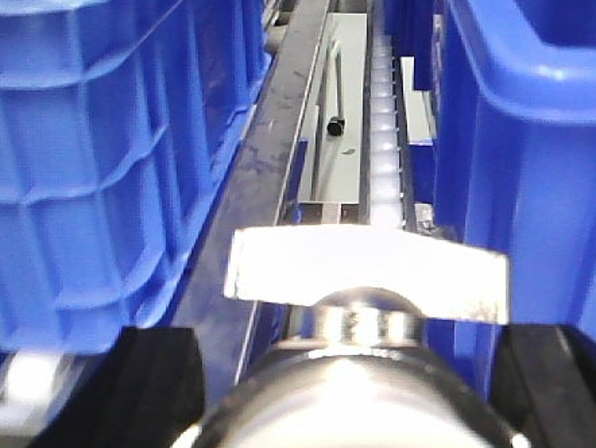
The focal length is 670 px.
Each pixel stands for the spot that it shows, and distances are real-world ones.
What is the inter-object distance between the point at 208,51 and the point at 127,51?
0.148m

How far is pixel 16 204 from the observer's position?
0.287 meters

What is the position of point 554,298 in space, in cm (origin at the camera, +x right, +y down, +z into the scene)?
(9.1, 2.7, 23.3)

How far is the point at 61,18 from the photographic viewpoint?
0.796ft

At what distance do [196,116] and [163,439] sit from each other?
12.78 inches

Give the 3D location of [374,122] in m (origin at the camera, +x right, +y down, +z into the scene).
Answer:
(0.056, -0.076, 0.488)

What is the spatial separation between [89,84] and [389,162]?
232 mm

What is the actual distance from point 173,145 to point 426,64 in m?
0.260

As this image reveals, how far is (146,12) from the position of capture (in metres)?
0.301

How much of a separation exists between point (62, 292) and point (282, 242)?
0.764ft

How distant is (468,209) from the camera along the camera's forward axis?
0.812ft

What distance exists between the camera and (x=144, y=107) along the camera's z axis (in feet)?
1.012

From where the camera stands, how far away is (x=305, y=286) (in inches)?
4.35

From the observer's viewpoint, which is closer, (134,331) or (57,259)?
(134,331)

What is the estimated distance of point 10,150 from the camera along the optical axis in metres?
0.268

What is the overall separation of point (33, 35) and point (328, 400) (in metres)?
0.213

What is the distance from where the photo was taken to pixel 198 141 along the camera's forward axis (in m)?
0.403

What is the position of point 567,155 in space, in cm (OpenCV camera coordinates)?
(8.1, -2.0, 19.5)

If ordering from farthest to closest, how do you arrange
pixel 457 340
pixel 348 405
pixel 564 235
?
pixel 457 340
pixel 564 235
pixel 348 405

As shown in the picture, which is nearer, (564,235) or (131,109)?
(564,235)

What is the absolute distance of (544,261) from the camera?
22.3 centimetres

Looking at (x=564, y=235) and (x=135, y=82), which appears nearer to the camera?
(x=564, y=235)

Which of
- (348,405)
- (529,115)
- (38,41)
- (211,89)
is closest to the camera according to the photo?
(348,405)
